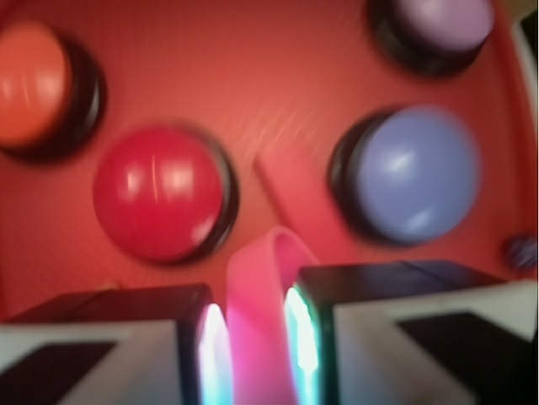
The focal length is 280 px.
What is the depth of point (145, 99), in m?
0.18
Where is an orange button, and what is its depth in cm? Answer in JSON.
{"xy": [36, 75], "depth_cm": 14.1}
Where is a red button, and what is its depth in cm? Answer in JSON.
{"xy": [160, 191], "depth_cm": 14.4}
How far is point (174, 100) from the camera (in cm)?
17.8
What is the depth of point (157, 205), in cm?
14.4
